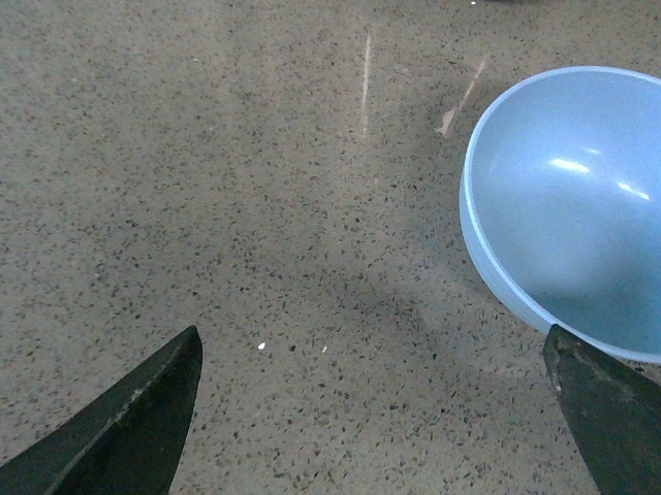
(1) What lateral correction lines the TCP up with the blue bowl near (x=561, y=195)? Tell me briefly.
Solution: 4.7 in right.
(2) How much approach distance remains between the fingertips and the blue bowl near (x=561, y=195)? Tell me briefly.
Solution: Roughly 5.3 in ahead of the tips.
